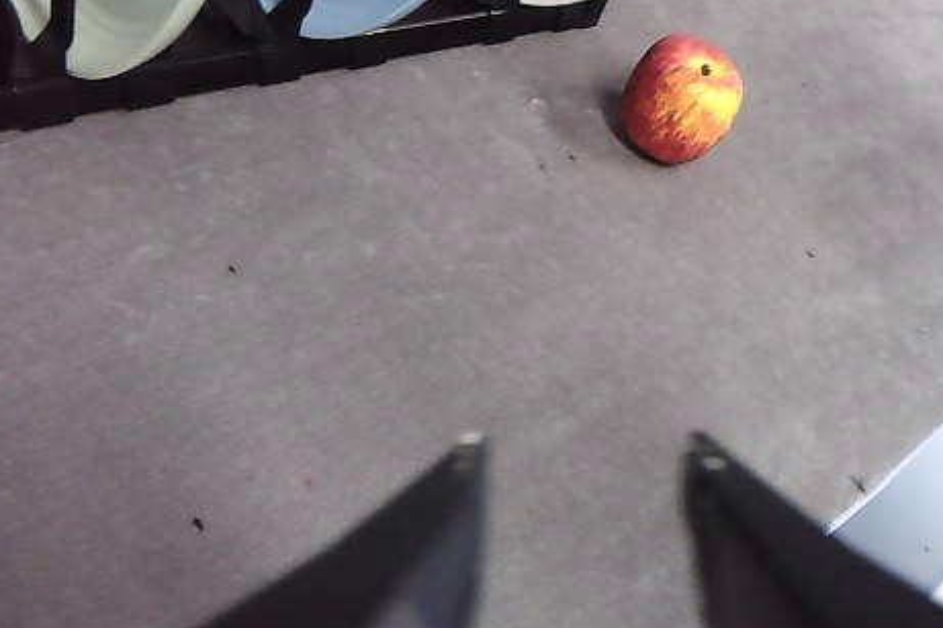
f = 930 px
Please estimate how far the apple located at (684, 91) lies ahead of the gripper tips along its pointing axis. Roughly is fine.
~431 millimeters
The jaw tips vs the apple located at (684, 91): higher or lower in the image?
lower
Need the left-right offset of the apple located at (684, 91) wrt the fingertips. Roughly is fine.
right: 56 millimeters
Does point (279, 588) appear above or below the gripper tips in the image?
below
